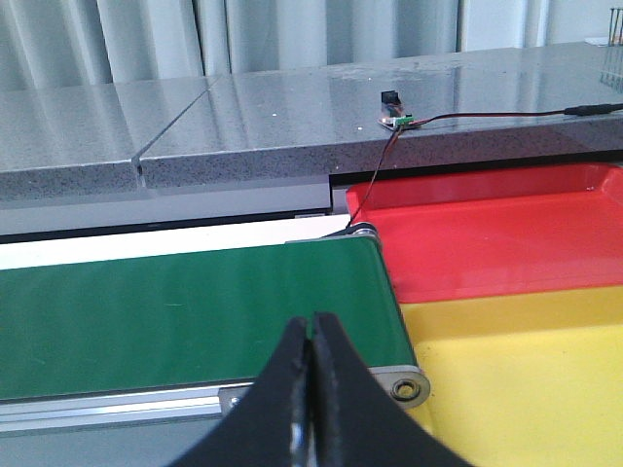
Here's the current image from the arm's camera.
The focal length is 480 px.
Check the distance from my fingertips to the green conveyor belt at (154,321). approx 23.3 centimeters
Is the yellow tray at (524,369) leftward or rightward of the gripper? Confirmed: right.
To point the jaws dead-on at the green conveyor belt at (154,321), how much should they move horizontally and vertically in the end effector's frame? The gripper should go 10.7 centimeters left and 10.4 centimeters down.
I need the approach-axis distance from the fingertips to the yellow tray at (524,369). Estimated 18.6 centimeters.
